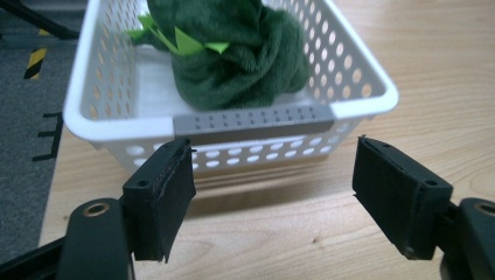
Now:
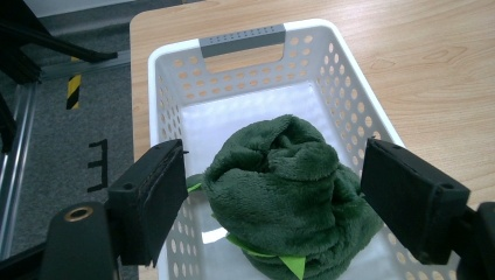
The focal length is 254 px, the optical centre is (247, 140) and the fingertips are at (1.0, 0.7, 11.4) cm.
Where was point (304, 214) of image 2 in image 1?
out of view
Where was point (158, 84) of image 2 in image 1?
out of view
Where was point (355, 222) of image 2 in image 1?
[276, 24]
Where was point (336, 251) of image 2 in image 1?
[259, 57]
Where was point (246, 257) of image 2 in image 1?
[175, 79]
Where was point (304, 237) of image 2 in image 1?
[226, 18]
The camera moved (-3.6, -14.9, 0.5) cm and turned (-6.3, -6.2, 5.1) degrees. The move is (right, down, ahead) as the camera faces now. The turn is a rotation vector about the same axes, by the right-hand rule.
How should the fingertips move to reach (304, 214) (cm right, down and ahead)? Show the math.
Match in image 1: out of view, so can't triangulate
Depth ≈ 13.8 cm
Right of the camera = (x - centre x) · depth / focal length = (304 - 247) · 13.8 / 254 = 3.1 cm
Down from the camera = (y - centre y) · depth / focal length = (214 - 140) · 13.8 / 254 = 4.0 cm
Offset = (right, down, depth) - fingertips = (3.1, 4.0, 13.8) - (1.0, 0.7, 11.4) = (2.1, 3.3, 2.4) cm
Is that point where the fingertips would close? no
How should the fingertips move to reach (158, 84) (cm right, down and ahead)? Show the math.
Match in image 1: out of view, so can't triangulate
Depth ≈ 21.4 cm
Right of the camera = (x - centre x) · depth / focal length = (158 - 247) · 21.4 / 254 = -7.5 cm
Down from the camera = (y - centre y) · depth / focal length = (84 - 140) · 21.4 / 254 = -4.7 cm
Offset = (right, down, depth) - fingertips = (-7.5, -4.7, 21.4) - (1.0, 0.7, 11.4) = (-8.5, -5.4, 10.0) cm
Is that point where the fingertips would close? no
